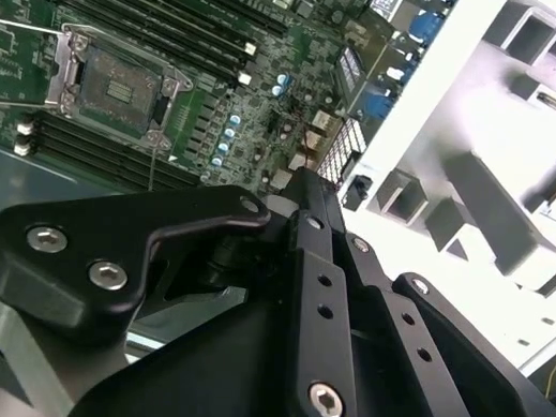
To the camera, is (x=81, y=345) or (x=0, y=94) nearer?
(x=81, y=345)

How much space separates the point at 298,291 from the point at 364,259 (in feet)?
0.13

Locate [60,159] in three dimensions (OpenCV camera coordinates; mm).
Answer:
(-189, -43, 369)

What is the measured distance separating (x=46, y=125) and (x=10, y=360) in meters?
0.33

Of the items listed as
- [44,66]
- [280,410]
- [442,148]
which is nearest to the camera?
[280,410]

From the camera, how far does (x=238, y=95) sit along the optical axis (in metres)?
0.34

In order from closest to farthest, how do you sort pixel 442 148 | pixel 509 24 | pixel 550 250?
pixel 550 250 → pixel 509 24 → pixel 442 148

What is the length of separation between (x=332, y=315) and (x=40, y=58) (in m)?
0.34

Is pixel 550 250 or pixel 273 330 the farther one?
pixel 550 250

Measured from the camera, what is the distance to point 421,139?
1.191ft

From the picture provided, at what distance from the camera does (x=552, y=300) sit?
0.46m

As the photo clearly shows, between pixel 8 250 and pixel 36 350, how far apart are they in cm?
1.6

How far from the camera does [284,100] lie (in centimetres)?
33.6

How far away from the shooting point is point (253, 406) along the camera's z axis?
0.07m

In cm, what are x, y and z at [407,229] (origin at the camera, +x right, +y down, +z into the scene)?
(12.8, 2.1, 41.5)

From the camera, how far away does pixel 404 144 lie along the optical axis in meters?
0.19

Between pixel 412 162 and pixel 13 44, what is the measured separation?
1.103 ft

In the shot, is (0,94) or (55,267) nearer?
(55,267)

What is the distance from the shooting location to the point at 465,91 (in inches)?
13.39

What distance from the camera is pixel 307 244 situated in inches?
4.18

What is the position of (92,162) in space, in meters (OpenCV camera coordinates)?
(-0.161, -0.040, 0.369)

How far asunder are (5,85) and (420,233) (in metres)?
0.39

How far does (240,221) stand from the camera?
0.340 feet
